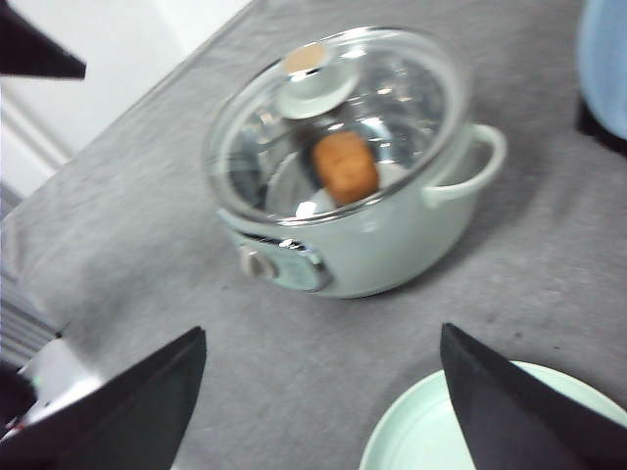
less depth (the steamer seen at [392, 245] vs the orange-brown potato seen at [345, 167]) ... The steamer
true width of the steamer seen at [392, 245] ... 22.7 cm
